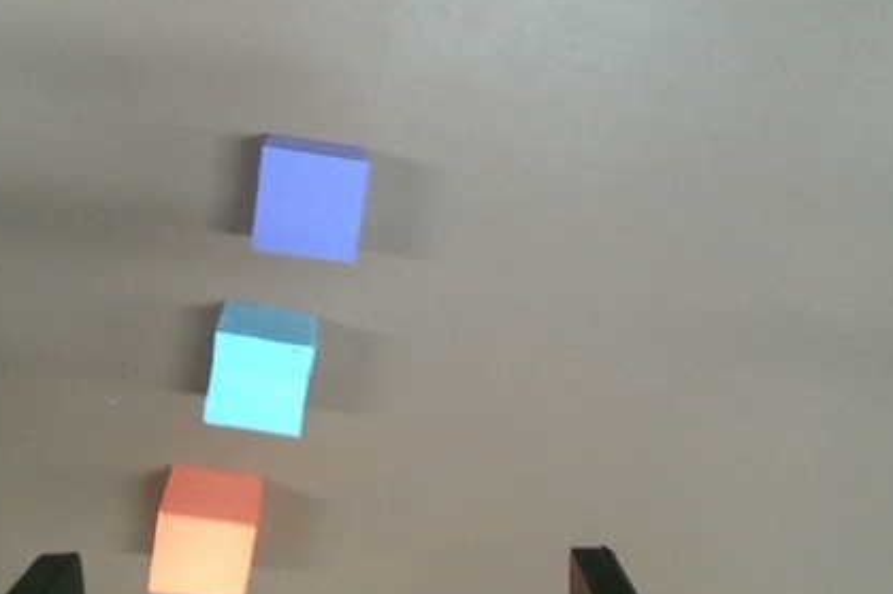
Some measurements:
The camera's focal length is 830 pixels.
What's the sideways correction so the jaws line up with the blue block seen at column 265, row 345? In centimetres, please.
left: 5.5 cm
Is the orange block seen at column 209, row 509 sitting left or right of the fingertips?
left
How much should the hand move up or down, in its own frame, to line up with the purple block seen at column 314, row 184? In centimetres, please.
up: 6.9 cm
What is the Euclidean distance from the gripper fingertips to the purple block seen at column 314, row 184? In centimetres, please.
31.4 cm
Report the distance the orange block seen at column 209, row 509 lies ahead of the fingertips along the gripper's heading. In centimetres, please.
35.2 cm
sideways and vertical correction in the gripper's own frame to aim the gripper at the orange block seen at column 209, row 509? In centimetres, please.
left: 9.7 cm and down: 14.1 cm
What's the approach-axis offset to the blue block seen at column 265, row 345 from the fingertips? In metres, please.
0.320 m
